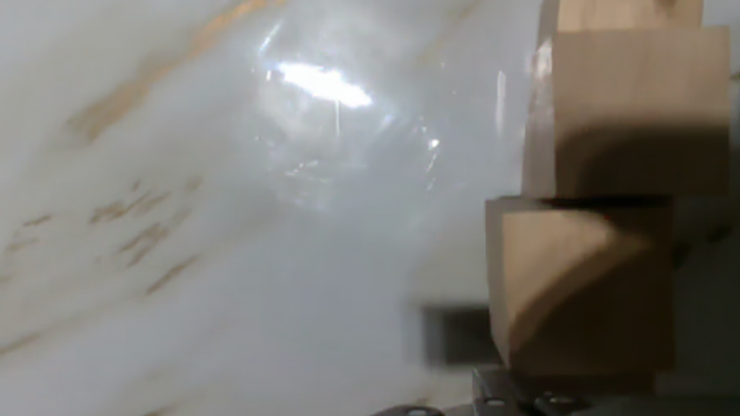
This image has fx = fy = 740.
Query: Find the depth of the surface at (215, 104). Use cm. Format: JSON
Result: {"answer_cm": 32.3}
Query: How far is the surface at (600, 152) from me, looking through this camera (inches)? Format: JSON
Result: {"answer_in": 8.4}
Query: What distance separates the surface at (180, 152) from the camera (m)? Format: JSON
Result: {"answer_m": 0.326}
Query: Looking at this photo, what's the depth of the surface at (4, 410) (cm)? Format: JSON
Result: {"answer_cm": 34.6}
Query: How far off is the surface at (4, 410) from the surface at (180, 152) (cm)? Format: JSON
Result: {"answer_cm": 14.7}
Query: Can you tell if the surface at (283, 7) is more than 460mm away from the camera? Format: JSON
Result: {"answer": false}
